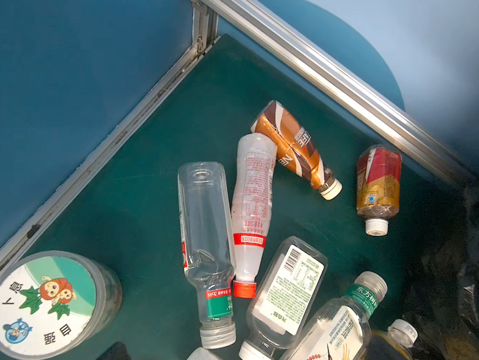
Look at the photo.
Suppose the picture is rotated 270 degrees counterclockwise. Is the round jar then in the bottom or top half?

top

Which edge of the round jar, right or left as the camera sees it, should a person grab to hold it at the end nearest the gripper?

right

If the white red-capped bottle near (251, 208) were perfectly sharp in this shot, would any blur on the round jar come from it being in front of the focus or behind the focus?

in front of the focus

